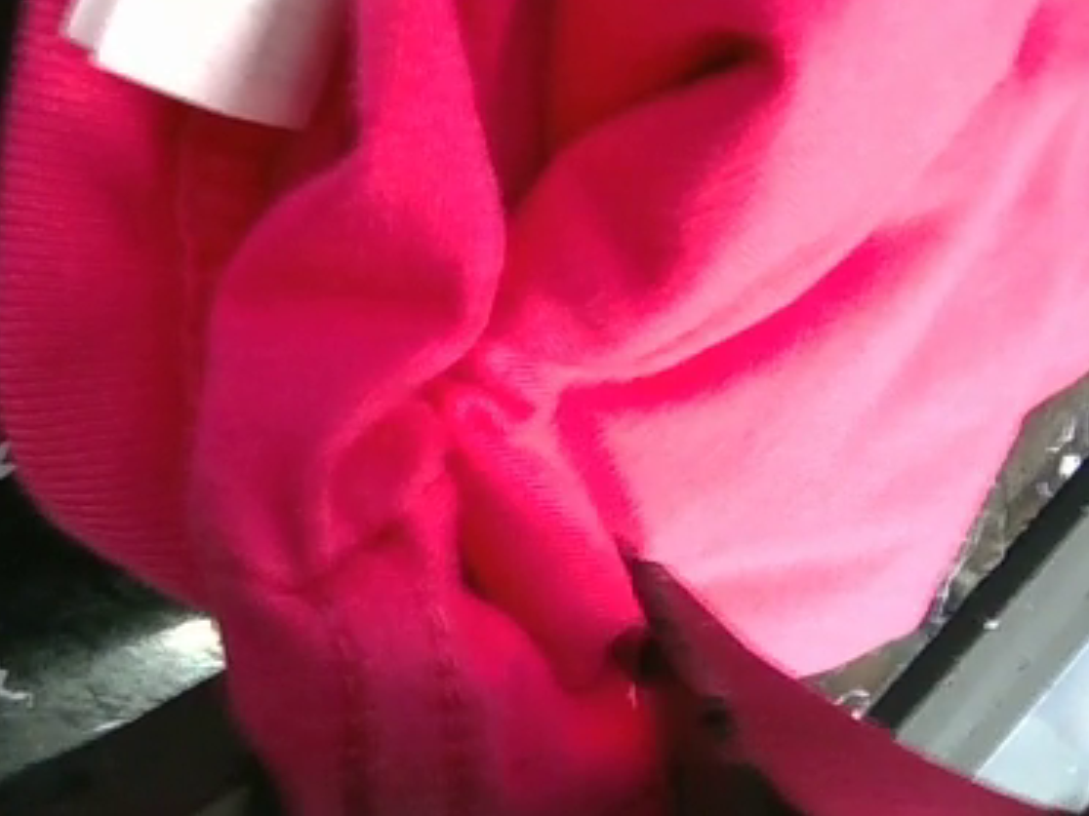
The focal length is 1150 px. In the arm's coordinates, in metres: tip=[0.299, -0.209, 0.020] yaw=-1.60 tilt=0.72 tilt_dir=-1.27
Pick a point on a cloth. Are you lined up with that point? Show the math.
Cloth: pixel (803, 80)
Spot straight below the gripper: (453, 537)
Error right in the image ≈ 0.006 m
Error up in the image ≈ 0.074 m
Image right, in the arm's axes = (cos(yaw), sin(yaw)) = (cos(-1.60), sin(-1.60)) = (-0.029, -1.000)
Image up, in the arm's axes = (-sin(yaw), cos(yaw)) = (1.000, -0.029)
Move = error right * image right + error up * image up = 0.006 * (-0.029, -1.000) + 0.074 * (1.000, -0.029) = (0.074, -0.008) m
New position = tip + move = (0.299, -0.209) + (0.074, -0.008) = (0.373, -0.217) m
Distance to move = sqrt(0.074^2 + (-0.008)^2) = 0.074 m
Lined up (within 0.02 m)? 0.074 >= 0.02, so no
